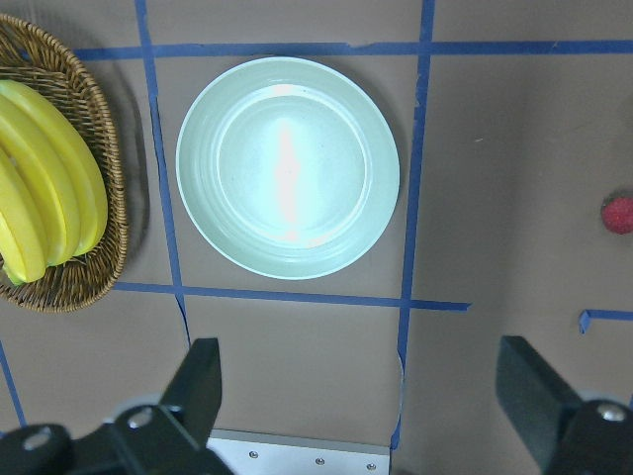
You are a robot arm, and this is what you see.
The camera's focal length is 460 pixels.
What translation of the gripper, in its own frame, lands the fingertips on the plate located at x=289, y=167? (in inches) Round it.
left 2, up 2, forward 11
